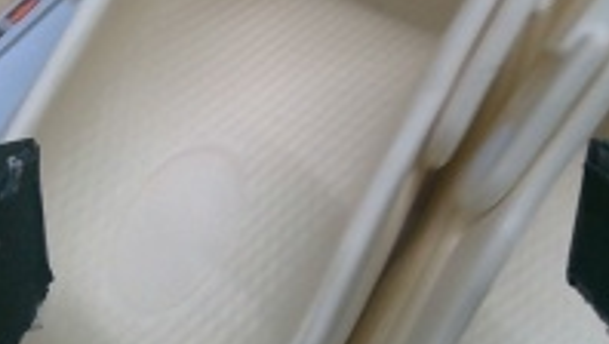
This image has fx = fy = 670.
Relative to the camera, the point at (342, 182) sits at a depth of six inches.
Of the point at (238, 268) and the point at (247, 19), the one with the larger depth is the point at (247, 19).
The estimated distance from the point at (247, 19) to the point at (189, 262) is three inches.
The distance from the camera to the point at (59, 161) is six inches.
